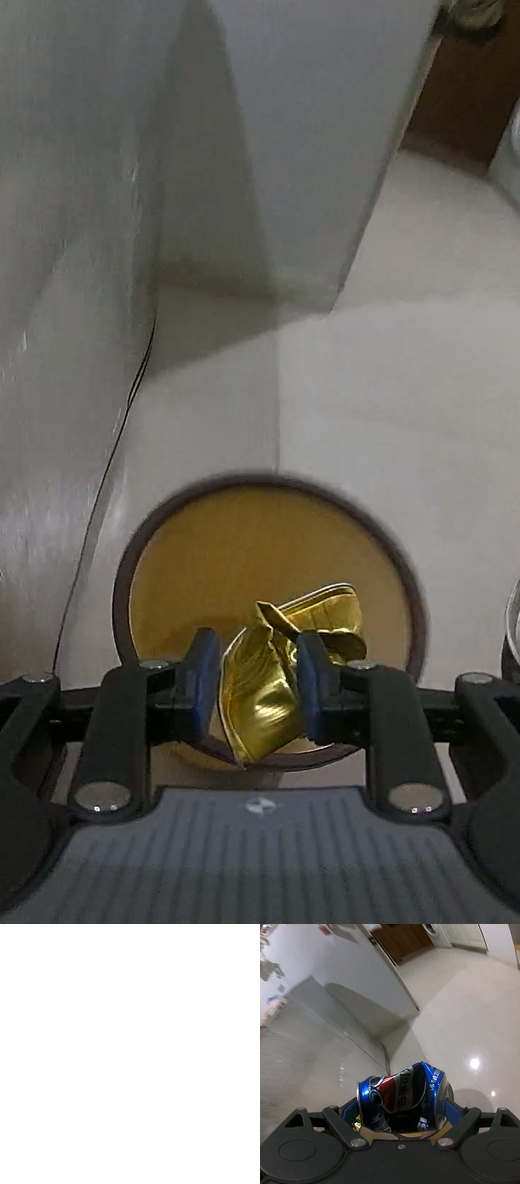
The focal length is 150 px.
**does the dented blue can at [400, 1094] sit further than 10 inches away from the lens
Write 1 for yes and 0 for no.**
0

**Are the camera and the spot at pixel [424, 983] more than 30 inches apart? Write 1 for yes and 0 for no.**
1

**what depth is the spot at pixel [454, 1040] at
Reply in plain English.**
The range from the camera to the spot at pixel [454, 1040] is 32.1 inches.

**The spot at pixel [342, 1096] closer than 8.7 inches to the lens? Write 1 for yes and 0 for no.**
0

